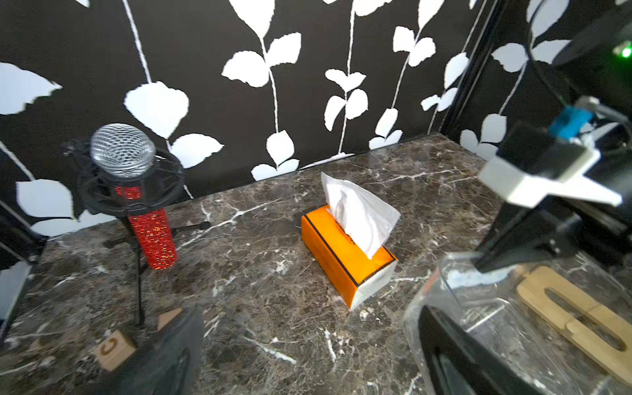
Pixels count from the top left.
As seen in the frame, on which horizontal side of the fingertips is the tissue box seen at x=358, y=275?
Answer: right
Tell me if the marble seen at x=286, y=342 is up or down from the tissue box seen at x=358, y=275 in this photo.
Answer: down
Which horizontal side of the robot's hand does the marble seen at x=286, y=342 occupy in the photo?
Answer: left
